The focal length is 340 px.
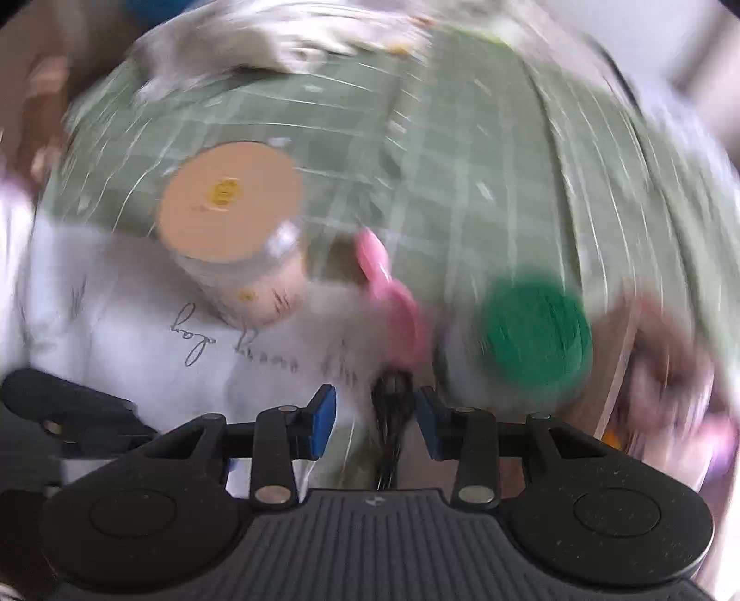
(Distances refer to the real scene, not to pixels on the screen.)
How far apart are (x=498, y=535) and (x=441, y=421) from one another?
2.02 inches

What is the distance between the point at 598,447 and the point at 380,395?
160 millimetres

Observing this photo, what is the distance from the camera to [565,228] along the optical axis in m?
0.292

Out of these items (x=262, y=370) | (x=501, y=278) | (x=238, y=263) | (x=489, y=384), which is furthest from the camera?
(x=501, y=278)

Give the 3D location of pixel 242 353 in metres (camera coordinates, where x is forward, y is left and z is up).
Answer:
(0.217, 0.090, -0.027)

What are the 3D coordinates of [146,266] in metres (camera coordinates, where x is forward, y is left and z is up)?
(0.226, 0.181, 0.037)

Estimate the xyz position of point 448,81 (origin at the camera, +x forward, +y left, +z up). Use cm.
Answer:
(36.8, -9.4, 30.3)

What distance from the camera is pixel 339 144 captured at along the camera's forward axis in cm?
29.3

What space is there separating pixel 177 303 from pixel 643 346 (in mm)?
360

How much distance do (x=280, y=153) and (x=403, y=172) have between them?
155mm

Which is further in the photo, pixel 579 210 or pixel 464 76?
pixel 464 76

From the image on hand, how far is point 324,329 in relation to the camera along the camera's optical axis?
231mm

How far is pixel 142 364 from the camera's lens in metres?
0.199

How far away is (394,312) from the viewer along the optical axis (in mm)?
240

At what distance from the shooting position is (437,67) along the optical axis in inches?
14.95

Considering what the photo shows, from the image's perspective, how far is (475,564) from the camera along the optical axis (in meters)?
0.040

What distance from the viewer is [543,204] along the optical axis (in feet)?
0.983

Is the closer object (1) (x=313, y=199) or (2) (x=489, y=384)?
(2) (x=489, y=384)

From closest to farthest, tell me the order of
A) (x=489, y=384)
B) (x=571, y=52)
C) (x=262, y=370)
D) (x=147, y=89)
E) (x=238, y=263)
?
1. (x=238, y=263)
2. (x=489, y=384)
3. (x=262, y=370)
4. (x=147, y=89)
5. (x=571, y=52)

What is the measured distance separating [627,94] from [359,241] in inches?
30.79

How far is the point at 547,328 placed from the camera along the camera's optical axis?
6.54 inches

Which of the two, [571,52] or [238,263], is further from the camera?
[571,52]

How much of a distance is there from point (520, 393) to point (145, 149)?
0.396 metres
